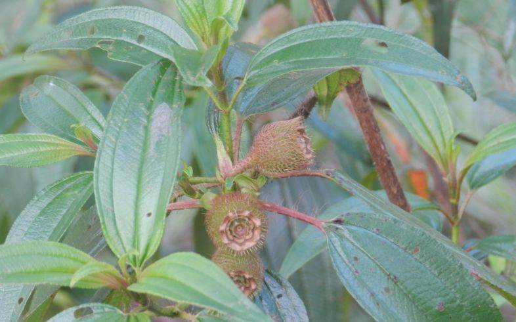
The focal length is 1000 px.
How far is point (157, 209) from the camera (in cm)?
19.9
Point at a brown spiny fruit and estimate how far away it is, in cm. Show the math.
Position in the image: (281, 148)
Endpoints: (250, 165), (306, 135)
Span in the image = √((306 - 250)² + (165 - 135)²) = 64 px
True span ≈ 1.4 cm
Depth = focal length · true span / span in the image = 1000 · 1.4 / 64 = 21.9 cm
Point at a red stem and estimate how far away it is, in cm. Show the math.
Position in the image: (293, 214)
Endpoints: (260, 202), (325, 232)
Span in the image = √((325 - 260)² + (232 - 202)²) = 72 px
True span ≈ 1.6 cm
Depth = focal length · true span / span in the image = 1000 · 1.6 / 72 = 22.2 cm
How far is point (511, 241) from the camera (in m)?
0.28
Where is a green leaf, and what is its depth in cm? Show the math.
Position in the image: (352, 52)
Endpoints: (261, 50), (466, 78)
Span in the image = √((466 - 261)² + (78 - 50)²) = 207 px
True span ≈ 4.4 cm
Depth = focal length · true span / span in the image = 1000 · 4.4 / 207 = 21.3 cm
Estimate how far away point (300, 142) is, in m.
0.22
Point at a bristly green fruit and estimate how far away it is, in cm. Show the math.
Position in the image: (236, 223)
Endpoints: (215, 197), (258, 248)
Span in the image = √((258 - 215)² + (248 - 197)²) = 67 px
True span ≈ 1.4 cm
Depth = focal length · true span / span in the image = 1000 · 1.4 / 67 = 20.9 cm
